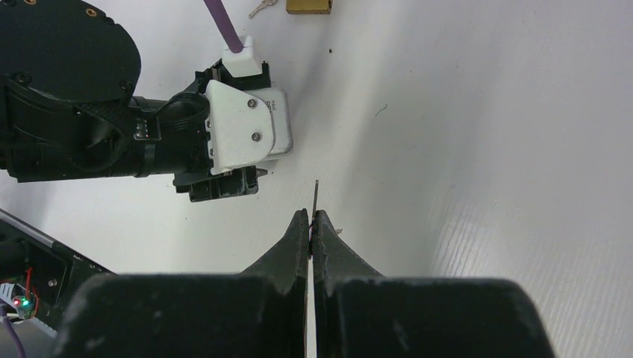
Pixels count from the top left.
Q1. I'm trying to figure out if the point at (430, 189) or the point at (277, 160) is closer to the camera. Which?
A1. The point at (430, 189)

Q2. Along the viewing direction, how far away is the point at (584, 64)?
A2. 11.3 inches

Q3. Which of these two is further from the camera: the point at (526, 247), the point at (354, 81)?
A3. The point at (354, 81)

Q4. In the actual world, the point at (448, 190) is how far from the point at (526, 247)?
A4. 3.3 inches

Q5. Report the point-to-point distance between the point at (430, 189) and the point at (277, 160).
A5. 6.7 inches

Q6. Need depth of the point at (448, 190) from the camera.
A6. 12.4 inches

